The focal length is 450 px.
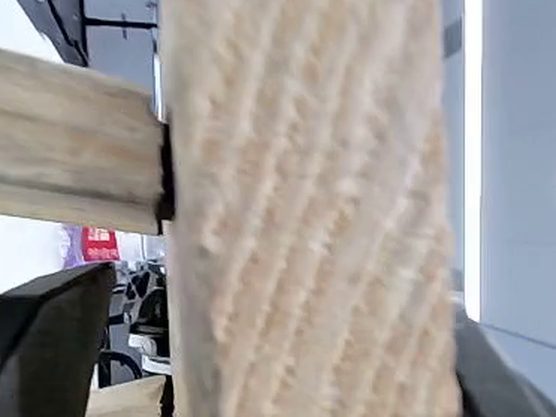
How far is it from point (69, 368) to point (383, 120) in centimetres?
6.6

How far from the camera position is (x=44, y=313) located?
69 millimetres

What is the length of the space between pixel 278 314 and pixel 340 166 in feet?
0.068

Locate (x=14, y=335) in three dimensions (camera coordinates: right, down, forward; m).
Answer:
(-0.038, 0.018, 0.062)

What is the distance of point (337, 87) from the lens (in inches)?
2.40

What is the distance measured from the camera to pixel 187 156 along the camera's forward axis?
2.28 inches

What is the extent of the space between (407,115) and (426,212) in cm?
1.3

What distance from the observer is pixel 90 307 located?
0.085 metres

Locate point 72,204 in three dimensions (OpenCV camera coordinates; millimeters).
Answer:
(-34, -1, 72)

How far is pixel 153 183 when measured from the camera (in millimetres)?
75

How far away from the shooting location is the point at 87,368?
0.084 m

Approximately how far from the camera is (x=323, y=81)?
61 mm

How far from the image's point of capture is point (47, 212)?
0.072 meters

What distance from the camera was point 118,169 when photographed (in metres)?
0.074

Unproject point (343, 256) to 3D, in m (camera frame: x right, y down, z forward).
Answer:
(0.008, 0.006, 0.059)

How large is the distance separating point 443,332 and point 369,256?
0.046 feet

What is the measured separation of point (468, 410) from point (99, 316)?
0.227ft

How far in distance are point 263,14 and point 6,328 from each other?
57 millimetres
